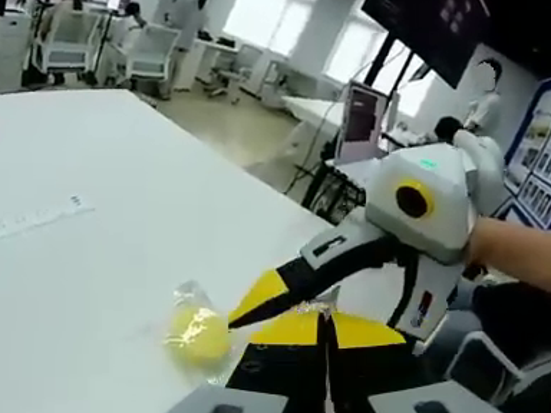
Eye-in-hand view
The estimated depth of the spot at (528, 146) from the camera is 2.71 m.
The estimated depth of the spot at (93, 83) from the camera is 2.88 m.
The estimated depth of the spot at (92, 167) from the camera is 0.57 m.
The estimated depth of the spot at (83, 78) from the camera is 2.87 m.
The estimated depth of the spot at (223, 72) from the camera is 4.31 m.
The estimated depth of the spot at (462, 45) from the camera is 0.77 m.
The camera sees the spot at (359, 48) at a depth of 4.33 m.
